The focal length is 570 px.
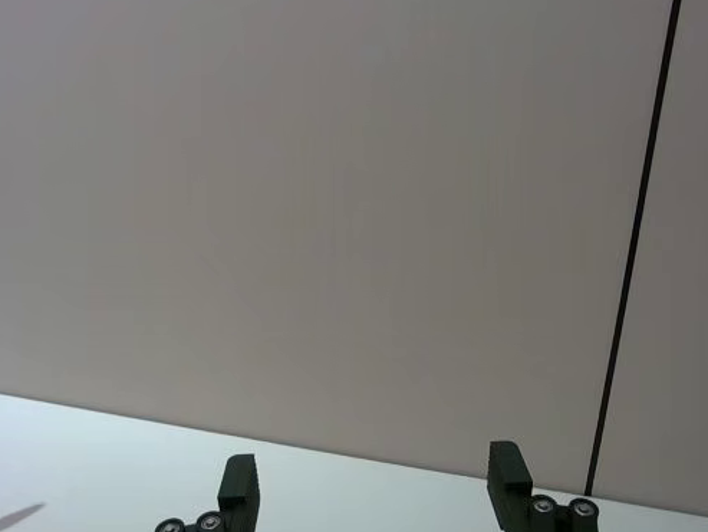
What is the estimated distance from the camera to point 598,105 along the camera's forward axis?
30.1 cm

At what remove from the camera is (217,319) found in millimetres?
428

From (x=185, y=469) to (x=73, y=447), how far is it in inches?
3.85

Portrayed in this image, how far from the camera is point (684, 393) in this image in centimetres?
33.3

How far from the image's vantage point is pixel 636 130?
299mm

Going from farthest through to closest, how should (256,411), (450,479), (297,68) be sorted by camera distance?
(256,411), (450,479), (297,68)

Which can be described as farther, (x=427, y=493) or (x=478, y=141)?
(x=427, y=493)

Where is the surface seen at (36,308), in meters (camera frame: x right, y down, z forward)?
(-0.271, 0.036, 0.482)

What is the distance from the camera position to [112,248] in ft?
1.437

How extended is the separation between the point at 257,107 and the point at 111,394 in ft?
0.934

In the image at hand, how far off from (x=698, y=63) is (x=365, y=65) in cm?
17.3

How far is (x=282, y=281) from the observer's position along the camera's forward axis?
15.74 inches

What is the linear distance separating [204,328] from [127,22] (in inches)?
8.54

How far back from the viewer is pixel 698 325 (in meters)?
0.318

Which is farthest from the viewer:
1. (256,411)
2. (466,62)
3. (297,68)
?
(256,411)

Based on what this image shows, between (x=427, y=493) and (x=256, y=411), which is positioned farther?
(x=256, y=411)

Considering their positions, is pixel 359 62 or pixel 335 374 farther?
pixel 335 374

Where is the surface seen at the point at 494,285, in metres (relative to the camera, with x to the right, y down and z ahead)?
(0.088, 0.012, 0.351)

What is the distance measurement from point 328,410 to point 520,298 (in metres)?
0.168

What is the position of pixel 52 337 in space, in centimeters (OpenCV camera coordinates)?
(-26.1, 6.2, 48.6)

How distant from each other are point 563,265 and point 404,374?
131 mm

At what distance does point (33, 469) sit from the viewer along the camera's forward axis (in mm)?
409

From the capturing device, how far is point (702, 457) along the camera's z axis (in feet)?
1.122
